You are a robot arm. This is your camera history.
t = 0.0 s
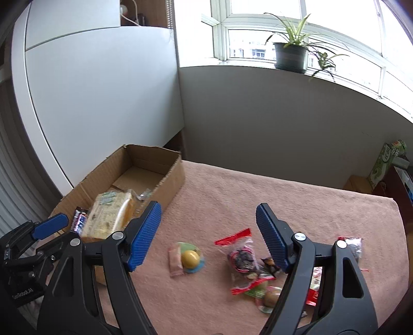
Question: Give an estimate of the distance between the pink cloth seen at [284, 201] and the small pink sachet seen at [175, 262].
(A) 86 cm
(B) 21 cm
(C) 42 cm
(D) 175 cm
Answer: (B)

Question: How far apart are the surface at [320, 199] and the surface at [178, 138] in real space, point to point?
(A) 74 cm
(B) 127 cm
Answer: (A)

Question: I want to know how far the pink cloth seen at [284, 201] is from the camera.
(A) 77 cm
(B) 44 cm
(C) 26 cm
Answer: (C)

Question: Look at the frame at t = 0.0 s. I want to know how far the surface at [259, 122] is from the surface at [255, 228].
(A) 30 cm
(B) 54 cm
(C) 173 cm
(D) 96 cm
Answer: (B)

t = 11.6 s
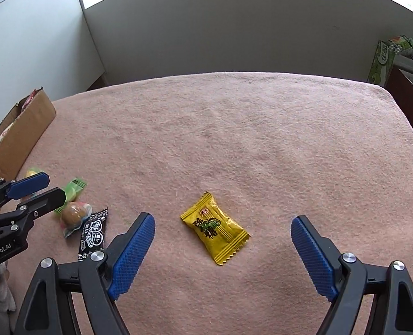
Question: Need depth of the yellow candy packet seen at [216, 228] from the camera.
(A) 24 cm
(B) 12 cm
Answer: (B)

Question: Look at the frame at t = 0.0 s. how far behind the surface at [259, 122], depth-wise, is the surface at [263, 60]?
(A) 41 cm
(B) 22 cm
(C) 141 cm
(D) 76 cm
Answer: (A)

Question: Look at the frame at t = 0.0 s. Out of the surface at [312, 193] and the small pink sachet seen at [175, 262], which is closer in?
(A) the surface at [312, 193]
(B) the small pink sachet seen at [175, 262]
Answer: (B)

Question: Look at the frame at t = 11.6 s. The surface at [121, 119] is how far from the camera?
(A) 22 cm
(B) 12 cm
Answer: (A)

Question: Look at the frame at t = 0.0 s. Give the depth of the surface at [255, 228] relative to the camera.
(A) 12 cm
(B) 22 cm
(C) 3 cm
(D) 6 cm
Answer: (B)

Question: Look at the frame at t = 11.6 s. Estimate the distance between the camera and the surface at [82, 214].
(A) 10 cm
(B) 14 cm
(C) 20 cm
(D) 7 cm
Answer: (B)

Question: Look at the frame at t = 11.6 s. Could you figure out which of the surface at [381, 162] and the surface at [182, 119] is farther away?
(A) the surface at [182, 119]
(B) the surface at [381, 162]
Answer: (A)

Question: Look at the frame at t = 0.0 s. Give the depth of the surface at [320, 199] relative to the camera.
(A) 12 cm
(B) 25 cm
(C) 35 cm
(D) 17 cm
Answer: (B)

